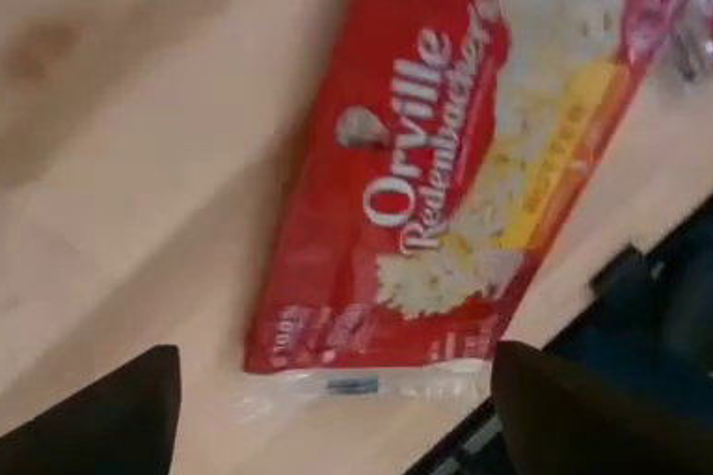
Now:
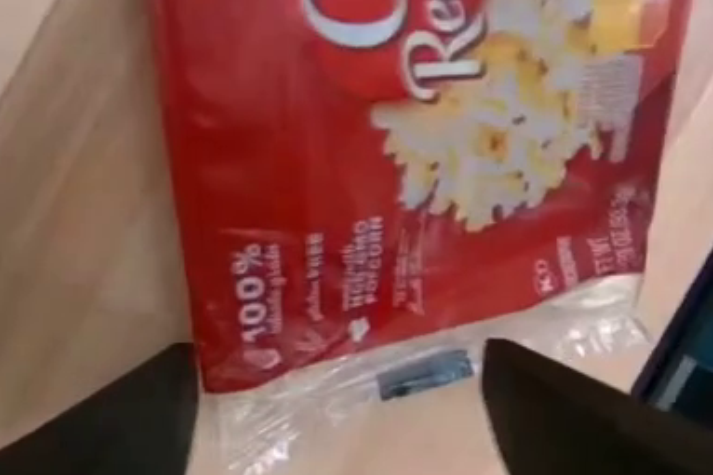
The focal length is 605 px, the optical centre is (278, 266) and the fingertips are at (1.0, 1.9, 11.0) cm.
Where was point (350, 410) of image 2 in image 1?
[307, 395]
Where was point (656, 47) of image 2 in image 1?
[535, 249]
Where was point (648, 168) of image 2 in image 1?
[511, 306]
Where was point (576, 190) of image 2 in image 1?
[467, 311]
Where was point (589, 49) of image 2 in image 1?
[498, 245]
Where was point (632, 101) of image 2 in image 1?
[512, 273]
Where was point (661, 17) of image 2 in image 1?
[541, 237]
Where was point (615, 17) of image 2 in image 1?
[517, 232]
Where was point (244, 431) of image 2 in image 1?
[254, 394]
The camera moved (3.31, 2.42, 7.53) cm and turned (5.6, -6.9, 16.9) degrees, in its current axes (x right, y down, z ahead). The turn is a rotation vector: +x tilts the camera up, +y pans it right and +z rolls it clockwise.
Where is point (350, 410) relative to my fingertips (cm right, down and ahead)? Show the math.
Same point in image 1: (307, 395)
Lens distortion: small
Without the rotation = (307, 395) rotated by (-5.6, 6.9, -16.9) degrees = (428, 435)
Disparity in x = 428 − 350 = 78 px
Pixels from centre = 428 − 278 = 150 px
Depth = (focal length × move right − pixels from centre × move ahead) / disparity = (605 × 3.31 − 150 × 7.53) / 78 = (2002.55 − 1129.5) / 78 = 873.05 / 78 = 11.2 cm
Right of the camera = (x − centre x) × depth / focal length = (350 − 278) × 11.2 / 605 = 1.3 cm
Down from the camera = (y − centre y) × depth / focal length = (410 − 266) × 11.2 / 605 = 2.7 cm
Offset = (right, down, depth) − fingertips = (1.3, 2.7, 11.2) − (1.0, 1.9, 11.0) = (0.3, 0.8, 0.2) cm
Between the fingers? yes
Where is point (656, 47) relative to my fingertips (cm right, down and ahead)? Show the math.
Same point in image 1: (535, 249)
Lens distortion: small
Without the rotation = (535, 249) rotated by (-5.6, 6.9, -16.9) degrees = (615, 219)
Disparity in y = 219 − 47 = 172 px
Pixels from centre = 219 − 266 = -47 px
Depth = (focal length × move down − pixels from centre × move ahead) / disparity = (605 × 2.42 − (-47) × 7.53) / 172 = (1464.1 − (-353.91)) / 172 = 1818.01 / 172 = 10.6 cm
Right of the camera = (x − centre x) × depth / focal length = (656 − 278) × 10.6 / 605 = 6.6 cm
Down from the camera = (y − centre y) × depth / focal length = (47 − 266) × 10.6 / 605 = -3.8 cm
Offset = (right, down, depth) − fingertips = (6.6, -3.8, 10.6) − (1.0, 1.9, 11.0) = (5.6, -5.7, -0.4) cm
Between the fingers? no
